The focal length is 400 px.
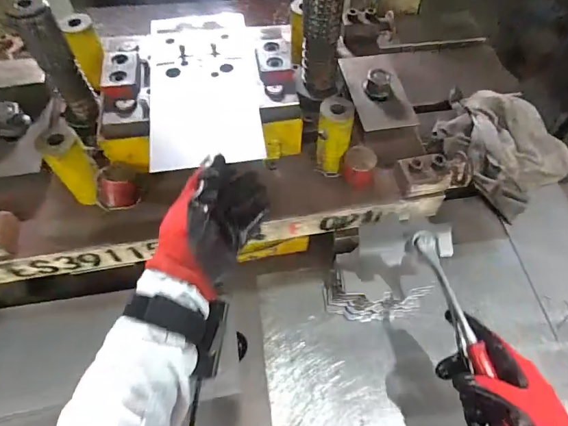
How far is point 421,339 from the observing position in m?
0.541

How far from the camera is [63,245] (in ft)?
1.618

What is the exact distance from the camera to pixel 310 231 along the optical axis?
0.522 metres

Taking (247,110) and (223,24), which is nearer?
(247,110)

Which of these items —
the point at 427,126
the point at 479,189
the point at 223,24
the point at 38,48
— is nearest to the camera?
the point at 38,48

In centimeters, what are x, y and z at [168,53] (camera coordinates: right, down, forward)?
(-14.4, -20.2, 52.2)

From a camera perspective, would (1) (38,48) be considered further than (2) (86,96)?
No

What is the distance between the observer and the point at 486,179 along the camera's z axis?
643 mm

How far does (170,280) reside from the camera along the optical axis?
0.331 metres

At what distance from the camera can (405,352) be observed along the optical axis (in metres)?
0.525

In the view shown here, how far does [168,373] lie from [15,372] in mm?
283

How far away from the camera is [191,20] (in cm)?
55.7

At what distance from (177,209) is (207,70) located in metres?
0.216

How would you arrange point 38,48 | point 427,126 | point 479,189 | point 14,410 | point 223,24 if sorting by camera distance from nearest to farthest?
point 38,48
point 14,410
point 223,24
point 479,189
point 427,126

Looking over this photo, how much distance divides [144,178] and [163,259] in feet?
0.641

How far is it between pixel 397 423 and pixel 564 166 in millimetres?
525

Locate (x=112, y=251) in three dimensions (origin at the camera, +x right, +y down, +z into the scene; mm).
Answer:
(-200, 45, 490)

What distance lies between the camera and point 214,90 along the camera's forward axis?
0.491 metres

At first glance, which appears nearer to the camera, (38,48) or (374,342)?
(38,48)

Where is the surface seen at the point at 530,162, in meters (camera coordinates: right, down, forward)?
(0.432, -0.088, 0.671)

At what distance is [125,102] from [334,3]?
0.259 metres

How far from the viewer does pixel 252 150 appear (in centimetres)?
44.3

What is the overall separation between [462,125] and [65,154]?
624 millimetres
